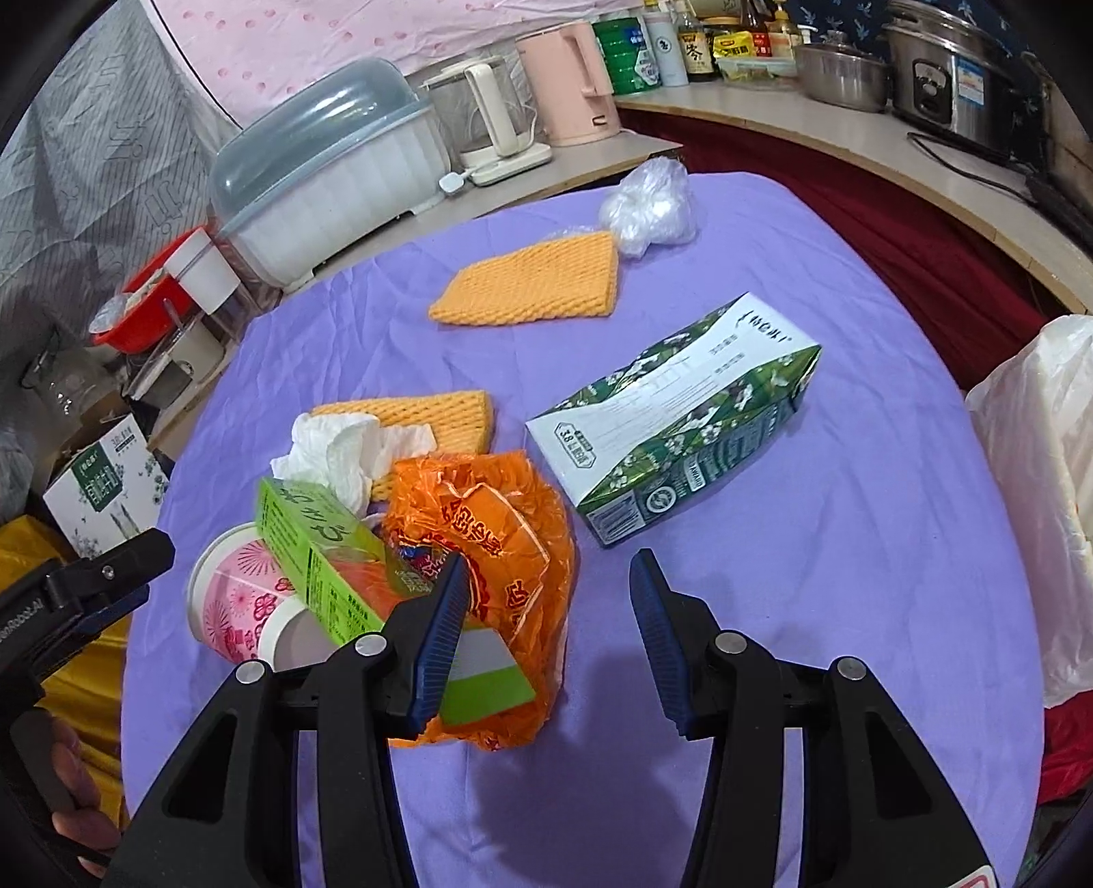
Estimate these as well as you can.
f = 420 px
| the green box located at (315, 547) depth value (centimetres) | 13.5 |
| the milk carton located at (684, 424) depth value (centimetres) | 14.7 |
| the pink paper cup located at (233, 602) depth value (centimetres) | 14.3 |
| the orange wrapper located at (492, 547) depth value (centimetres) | 15.0 |
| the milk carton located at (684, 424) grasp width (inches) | 2.4 |
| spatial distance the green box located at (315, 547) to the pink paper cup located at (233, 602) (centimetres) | 6.6 |
